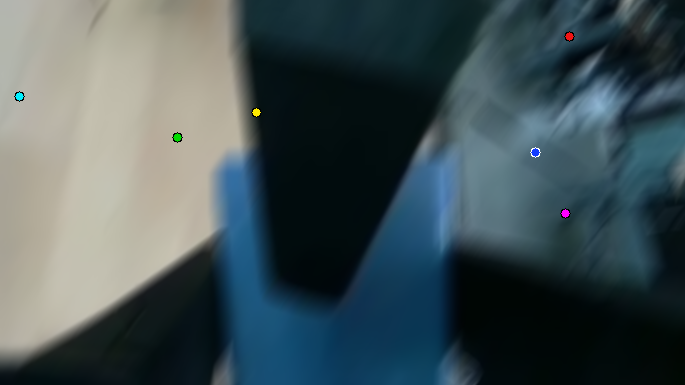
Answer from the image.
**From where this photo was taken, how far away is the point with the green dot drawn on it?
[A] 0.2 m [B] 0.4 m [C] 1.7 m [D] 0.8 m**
[B]

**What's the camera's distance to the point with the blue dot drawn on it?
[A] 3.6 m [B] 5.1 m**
[A]

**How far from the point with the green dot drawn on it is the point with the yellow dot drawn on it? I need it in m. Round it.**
0.3 m

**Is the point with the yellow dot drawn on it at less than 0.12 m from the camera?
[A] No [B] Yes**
[B]

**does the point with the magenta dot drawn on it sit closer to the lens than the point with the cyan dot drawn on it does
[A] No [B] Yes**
[A]

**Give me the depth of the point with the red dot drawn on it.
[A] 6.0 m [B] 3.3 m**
[B]

